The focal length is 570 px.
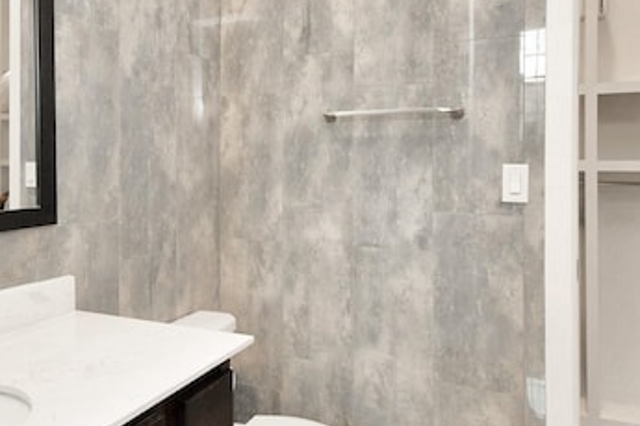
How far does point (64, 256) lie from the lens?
57.6 inches

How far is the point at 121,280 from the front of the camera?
1665 mm

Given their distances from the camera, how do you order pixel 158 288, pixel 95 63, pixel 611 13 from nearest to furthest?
pixel 95 63 < pixel 158 288 < pixel 611 13

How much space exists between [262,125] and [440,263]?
78 cm

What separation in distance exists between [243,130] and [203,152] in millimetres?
170

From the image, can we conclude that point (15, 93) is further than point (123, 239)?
No

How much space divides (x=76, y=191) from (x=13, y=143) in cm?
22

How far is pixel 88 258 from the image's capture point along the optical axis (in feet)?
5.05

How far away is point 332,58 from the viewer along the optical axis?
1.89 meters

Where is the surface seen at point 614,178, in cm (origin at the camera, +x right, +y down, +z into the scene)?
(134, -16, 262)

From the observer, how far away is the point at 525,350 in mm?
1715

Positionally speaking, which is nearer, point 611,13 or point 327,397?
point 327,397

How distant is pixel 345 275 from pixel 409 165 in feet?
1.39

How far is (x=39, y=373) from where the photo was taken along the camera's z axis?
3.41 feet

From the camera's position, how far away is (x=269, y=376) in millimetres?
2085

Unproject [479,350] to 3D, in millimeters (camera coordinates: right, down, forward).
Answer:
(479, 410, 1774)

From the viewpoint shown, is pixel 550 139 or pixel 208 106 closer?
pixel 550 139

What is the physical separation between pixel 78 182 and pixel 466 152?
3.67 ft

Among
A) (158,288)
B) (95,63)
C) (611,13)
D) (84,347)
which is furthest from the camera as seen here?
(611,13)

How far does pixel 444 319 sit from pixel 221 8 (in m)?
1.34

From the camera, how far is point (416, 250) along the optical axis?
1.84 metres

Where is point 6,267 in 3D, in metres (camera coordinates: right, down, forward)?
(-0.72, 0.12, 1.32)

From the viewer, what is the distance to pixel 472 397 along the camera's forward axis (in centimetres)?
179
